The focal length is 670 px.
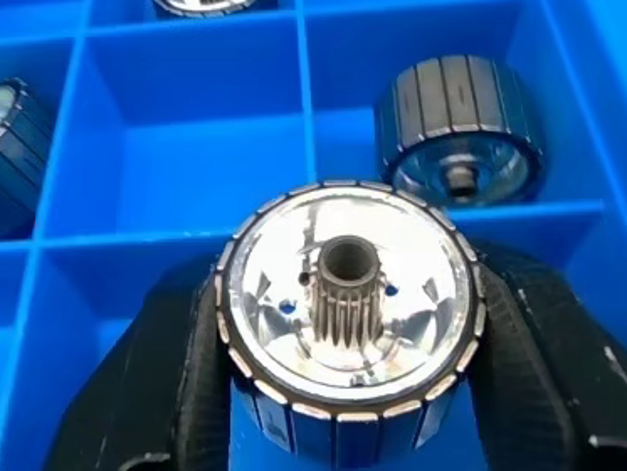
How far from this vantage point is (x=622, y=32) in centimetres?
11.4

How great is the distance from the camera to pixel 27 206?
0.148 m

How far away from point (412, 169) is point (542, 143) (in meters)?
0.026

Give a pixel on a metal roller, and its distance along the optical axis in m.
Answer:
(348, 349), 0.086 m

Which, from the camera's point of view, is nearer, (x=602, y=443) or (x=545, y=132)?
(x=602, y=443)

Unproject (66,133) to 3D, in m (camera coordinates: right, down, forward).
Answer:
(-0.052, -0.021, 0.134)

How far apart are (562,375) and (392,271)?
0.027 metres

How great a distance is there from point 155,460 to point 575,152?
0.309ft

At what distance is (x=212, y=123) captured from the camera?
0.172m

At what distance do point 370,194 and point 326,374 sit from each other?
1.07 inches

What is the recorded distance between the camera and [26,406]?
0.347ft

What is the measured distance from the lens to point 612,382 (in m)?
0.070

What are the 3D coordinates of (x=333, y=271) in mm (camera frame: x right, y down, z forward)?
(3, 5, 89)

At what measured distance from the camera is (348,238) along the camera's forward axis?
0.087m

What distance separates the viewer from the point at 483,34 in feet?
0.491

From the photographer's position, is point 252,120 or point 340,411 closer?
point 340,411

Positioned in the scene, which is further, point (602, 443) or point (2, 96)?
point (2, 96)

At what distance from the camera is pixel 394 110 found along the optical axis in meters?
0.142
